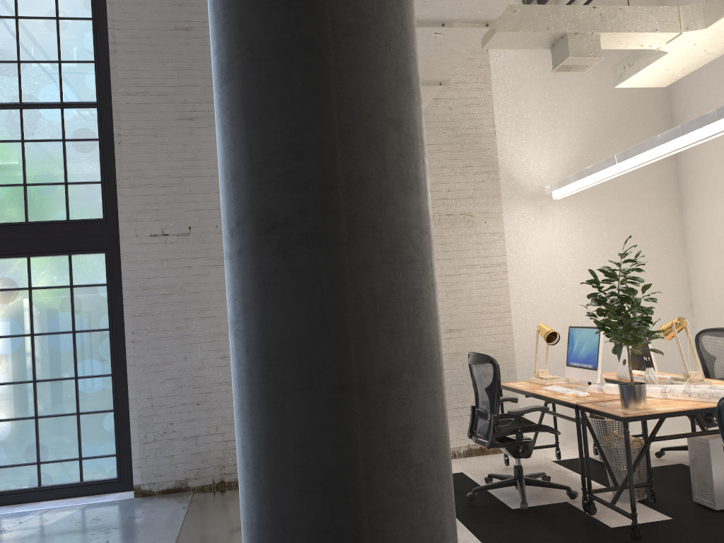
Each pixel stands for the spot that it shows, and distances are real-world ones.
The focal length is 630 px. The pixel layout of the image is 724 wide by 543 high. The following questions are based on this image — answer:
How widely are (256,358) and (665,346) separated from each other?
607cm

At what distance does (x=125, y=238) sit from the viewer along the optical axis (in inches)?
220

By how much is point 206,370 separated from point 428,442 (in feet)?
14.9

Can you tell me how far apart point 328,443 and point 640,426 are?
5891mm

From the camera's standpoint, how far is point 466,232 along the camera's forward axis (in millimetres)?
6135

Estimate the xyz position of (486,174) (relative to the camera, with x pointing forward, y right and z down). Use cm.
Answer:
(621, 123, -105)

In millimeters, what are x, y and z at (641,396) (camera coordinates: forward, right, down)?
(3832, 1709, 703)

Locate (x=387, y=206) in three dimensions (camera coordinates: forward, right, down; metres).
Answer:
(1.38, 0.06, -0.17)

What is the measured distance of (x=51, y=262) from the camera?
5.78 metres

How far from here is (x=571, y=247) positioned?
632 cm

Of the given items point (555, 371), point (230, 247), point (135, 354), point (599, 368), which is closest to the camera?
point (230, 247)

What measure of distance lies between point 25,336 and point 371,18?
540cm

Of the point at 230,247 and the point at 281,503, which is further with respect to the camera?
the point at 230,247

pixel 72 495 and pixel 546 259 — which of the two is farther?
pixel 546 259

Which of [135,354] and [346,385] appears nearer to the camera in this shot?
[346,385]

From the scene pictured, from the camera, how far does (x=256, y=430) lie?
1.39 metres

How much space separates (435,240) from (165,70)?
2.96 meters

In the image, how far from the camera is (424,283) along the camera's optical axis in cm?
145

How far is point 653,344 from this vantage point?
6405mm

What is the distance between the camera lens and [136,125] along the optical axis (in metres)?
5.67

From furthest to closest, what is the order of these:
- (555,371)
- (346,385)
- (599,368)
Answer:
(555,371) > (599,368) > (346,385)

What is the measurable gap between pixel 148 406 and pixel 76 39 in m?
3.51

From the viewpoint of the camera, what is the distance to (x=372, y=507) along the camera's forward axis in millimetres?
1315
